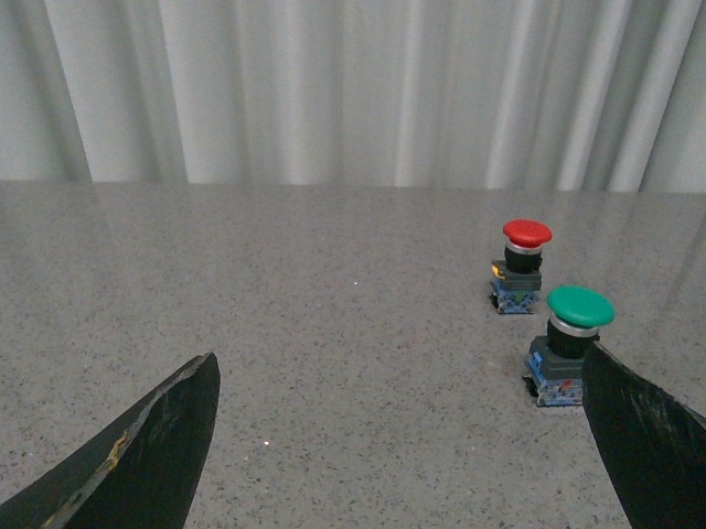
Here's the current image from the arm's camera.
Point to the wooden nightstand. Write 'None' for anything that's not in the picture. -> None
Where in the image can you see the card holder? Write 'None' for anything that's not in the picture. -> None
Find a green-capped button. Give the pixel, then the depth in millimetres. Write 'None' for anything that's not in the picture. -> (568, 345), 274 mm
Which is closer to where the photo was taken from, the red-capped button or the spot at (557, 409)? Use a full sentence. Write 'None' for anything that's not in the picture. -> Of the two, the red-capped button and the spot at (557, 409), the one nearest the camera is the spot at (557, 409).
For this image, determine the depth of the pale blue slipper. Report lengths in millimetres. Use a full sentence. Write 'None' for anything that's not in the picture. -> None
